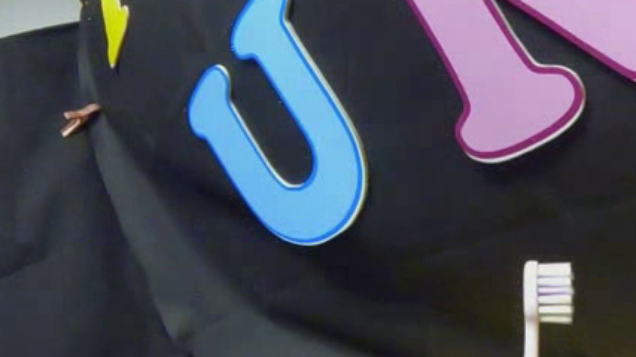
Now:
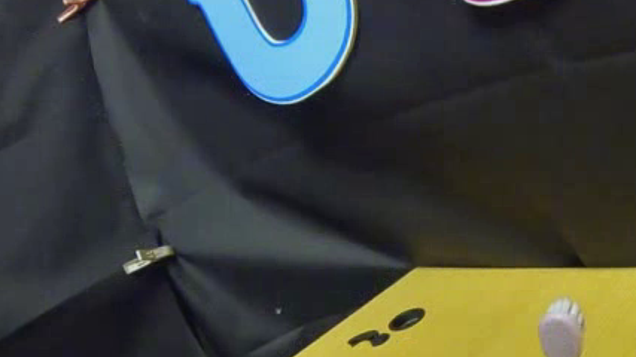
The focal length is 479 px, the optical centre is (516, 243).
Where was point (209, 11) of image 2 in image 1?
[217, 146]
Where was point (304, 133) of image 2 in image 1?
[325, 265]
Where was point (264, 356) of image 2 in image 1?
out of view
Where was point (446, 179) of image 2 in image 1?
[470, 308]
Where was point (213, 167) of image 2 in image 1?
[237, 291]
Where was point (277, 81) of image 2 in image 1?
[296, 223]
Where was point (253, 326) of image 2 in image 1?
out of view
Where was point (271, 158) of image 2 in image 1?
[295, 287]
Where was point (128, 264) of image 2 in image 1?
out of view
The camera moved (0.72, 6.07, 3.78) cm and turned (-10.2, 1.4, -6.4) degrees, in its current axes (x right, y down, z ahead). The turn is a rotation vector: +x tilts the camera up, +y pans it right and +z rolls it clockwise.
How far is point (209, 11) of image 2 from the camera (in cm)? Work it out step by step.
Same point in image 1: (217, 146)
Lens distortion: too large to triangulate
Depth by eye ≈ 49.0 cm
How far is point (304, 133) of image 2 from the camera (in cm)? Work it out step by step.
Same point in image 1: (325, 265)
Lens distortion: too large to triangulate
Depth by eye ≈ 57.7 cm
